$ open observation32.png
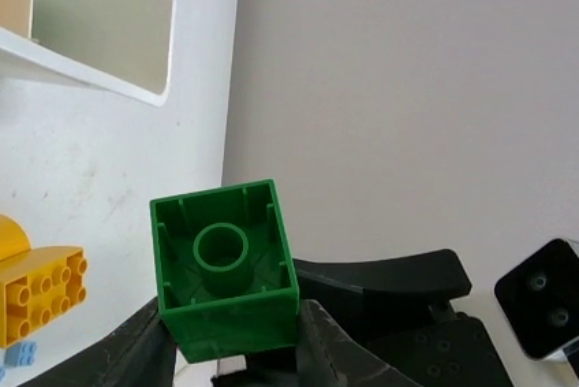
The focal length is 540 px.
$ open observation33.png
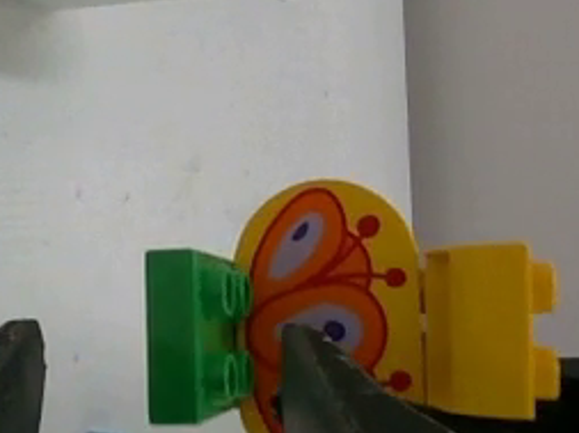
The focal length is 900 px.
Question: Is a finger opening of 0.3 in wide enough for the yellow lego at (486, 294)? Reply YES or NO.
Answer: NO.

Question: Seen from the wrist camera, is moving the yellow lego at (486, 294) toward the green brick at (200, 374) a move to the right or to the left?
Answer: Left.

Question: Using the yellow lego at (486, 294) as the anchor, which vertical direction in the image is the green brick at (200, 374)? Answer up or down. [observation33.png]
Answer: Down.

